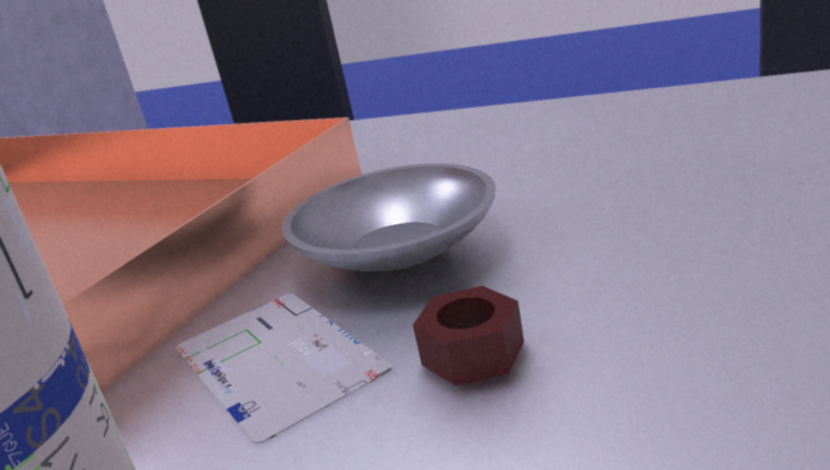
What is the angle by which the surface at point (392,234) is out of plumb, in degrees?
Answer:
90 deg
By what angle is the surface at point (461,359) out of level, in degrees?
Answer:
90 deg
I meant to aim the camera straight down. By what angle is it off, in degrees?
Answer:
66 deg
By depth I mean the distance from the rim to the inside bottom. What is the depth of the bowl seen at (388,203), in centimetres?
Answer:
2.0 centimetres
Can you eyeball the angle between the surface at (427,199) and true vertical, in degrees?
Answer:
54 deg
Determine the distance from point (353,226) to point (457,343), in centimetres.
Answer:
13.8 centimetres
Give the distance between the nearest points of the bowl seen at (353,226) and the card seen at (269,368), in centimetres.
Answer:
1.8 centimetres
